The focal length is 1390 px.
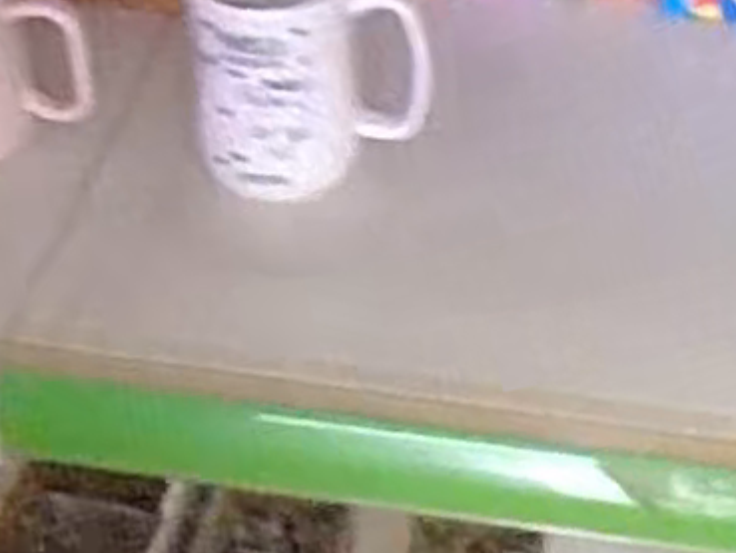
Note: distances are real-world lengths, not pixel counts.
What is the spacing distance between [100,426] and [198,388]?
4.9 centimetres

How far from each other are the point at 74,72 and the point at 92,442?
0.189m

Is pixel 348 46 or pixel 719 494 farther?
pixel 348 46

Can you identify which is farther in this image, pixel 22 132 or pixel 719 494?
pixel 22 132

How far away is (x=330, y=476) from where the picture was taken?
0.563m

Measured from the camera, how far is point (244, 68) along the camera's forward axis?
1.949ft

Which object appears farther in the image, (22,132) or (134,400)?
(22,132)

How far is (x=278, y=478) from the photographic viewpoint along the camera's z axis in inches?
22.40

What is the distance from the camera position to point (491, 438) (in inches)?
21.40

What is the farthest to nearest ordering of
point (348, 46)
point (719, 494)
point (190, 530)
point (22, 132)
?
point (190, 530) > point (22, 132) > point (348, 46) > point (719, 494)

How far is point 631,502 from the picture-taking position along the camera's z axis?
53.9 cm

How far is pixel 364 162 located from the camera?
65.8 centimetres

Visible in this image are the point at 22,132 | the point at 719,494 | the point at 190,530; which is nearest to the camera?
the point at 719,494

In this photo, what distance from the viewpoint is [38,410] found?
579 mm

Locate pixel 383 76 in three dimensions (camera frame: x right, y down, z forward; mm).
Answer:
(7, -89, 615)

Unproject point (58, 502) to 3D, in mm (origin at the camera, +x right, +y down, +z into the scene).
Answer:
(-188, 137, 842)

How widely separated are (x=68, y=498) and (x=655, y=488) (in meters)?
0.426

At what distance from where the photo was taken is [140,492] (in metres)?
0.850

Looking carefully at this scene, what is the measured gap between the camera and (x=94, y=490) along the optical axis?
84.3 cm

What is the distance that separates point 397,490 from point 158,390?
105 millimetres

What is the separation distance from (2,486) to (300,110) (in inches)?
14.36

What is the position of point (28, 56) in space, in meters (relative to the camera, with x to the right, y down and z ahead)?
(-0.158, -0.102, 0.645)
